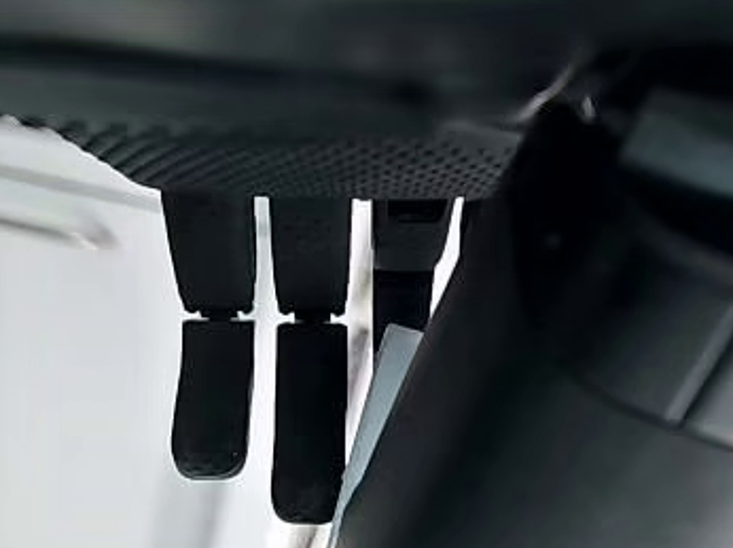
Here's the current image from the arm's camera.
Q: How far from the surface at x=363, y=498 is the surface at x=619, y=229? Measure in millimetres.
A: 36 mm
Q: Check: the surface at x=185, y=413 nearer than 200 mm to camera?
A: yes
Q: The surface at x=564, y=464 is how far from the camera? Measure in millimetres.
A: 48 mm
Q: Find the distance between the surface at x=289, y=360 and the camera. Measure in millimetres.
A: 138 mm
